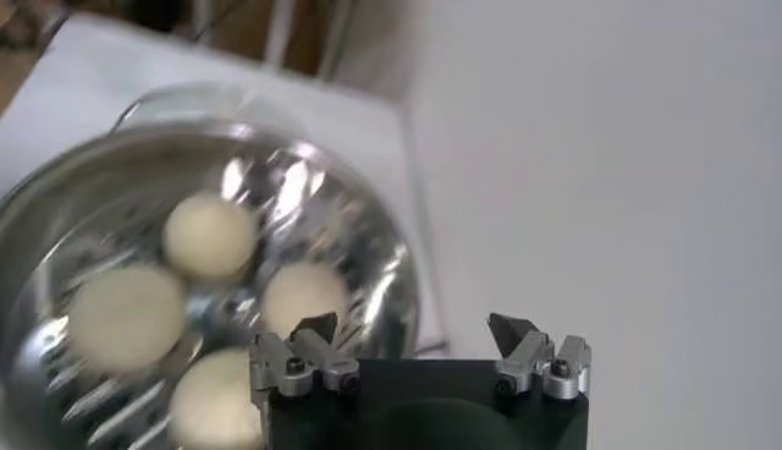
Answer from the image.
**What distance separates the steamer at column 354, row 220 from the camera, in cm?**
40.4 cm

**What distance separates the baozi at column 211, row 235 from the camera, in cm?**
33.5 cm

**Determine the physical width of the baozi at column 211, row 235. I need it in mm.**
74 mm

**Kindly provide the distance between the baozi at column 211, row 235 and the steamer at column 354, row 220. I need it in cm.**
13.3 cm

